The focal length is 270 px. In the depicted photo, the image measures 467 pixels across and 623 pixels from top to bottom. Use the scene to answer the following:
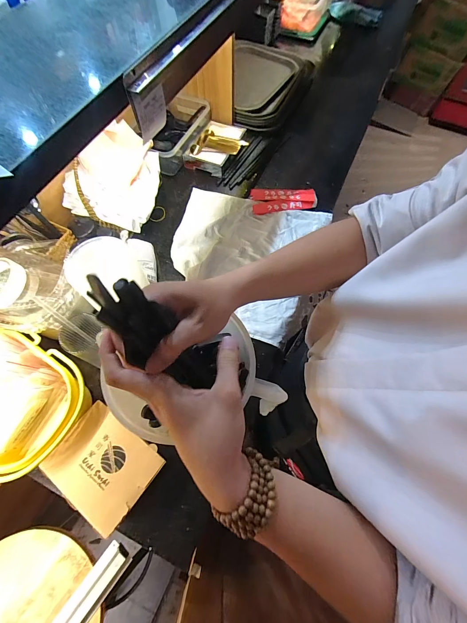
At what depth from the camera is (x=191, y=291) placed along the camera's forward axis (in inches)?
10.44

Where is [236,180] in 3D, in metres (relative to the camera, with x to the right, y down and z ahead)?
(0.009, -0.366, 0.759)

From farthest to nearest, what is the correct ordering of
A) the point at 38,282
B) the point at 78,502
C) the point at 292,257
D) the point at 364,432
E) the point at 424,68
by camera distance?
1. the point at 424,68
2. the point at 38,282
3. the point at 78,502
4. the point at 292,257
5. the point at 364,432

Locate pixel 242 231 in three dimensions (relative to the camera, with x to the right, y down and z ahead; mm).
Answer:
(23, -199, 679)

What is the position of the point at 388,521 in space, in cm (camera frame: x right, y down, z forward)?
(12.3, 16.6, 21.5)

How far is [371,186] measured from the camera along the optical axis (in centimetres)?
189.0

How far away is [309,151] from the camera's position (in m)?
0.82

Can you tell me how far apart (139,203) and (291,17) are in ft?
3.55

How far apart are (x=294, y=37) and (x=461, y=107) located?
5.695 feet

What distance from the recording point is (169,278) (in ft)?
2.08

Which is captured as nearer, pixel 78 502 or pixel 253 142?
pixel 78 502

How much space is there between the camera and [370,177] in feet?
6.37

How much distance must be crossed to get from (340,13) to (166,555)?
182.2cm

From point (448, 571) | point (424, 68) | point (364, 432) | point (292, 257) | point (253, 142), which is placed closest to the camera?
point (448, 571)

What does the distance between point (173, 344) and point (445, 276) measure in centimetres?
23.1

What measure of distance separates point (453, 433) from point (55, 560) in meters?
0.76

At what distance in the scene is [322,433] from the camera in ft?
1.04

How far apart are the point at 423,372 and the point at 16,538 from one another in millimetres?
809

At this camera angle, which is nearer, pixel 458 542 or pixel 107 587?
pixel 458 542

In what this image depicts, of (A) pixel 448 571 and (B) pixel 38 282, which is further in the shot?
(B) pixel 38 282

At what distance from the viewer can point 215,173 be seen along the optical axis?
0.77 metres

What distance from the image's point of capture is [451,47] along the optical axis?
174.7cm

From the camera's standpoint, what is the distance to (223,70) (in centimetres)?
70.3
